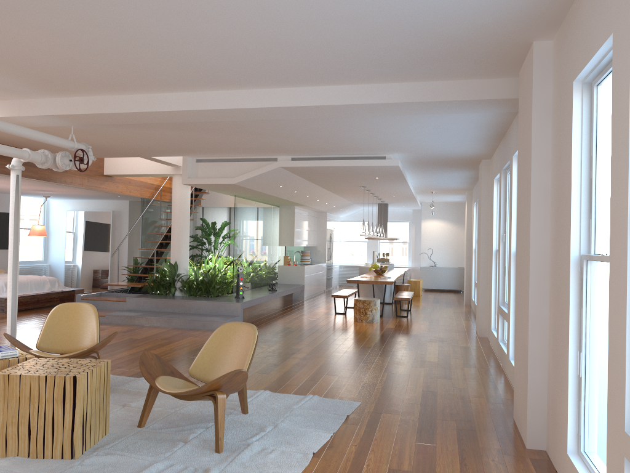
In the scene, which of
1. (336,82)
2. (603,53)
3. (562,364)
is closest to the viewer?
(603,53)

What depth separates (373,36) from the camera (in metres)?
3.75

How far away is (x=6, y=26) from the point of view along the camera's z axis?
12.1 ft

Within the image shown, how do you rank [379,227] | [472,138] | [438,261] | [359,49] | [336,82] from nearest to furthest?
[359,49] < [336,82] < [472,138] < [379,227] < [438,261]

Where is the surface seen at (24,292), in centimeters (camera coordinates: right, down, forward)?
(-557, 108, 1048)

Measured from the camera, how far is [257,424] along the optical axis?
4.08 meters

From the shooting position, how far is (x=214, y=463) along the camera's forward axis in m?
3.36

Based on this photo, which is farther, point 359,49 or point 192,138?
point 192,138

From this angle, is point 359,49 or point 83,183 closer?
point 359,49

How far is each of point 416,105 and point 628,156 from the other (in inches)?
112

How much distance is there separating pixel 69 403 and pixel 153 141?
469cm

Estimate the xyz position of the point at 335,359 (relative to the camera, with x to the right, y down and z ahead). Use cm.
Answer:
(24, 146, 645)

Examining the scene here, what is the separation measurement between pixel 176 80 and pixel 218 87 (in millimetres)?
394

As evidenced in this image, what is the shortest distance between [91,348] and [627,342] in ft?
13.6

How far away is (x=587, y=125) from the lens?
122 inches

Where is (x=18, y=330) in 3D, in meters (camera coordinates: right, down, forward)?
(-4.36, 1.38, 8.01)

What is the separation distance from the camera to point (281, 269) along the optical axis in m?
13.3

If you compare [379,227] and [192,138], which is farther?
[379,227]

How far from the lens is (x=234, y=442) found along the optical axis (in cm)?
369

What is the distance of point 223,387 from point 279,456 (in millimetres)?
580

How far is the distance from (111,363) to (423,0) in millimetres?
4915

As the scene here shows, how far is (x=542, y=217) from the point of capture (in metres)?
3.74

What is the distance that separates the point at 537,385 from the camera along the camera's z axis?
3.72 m
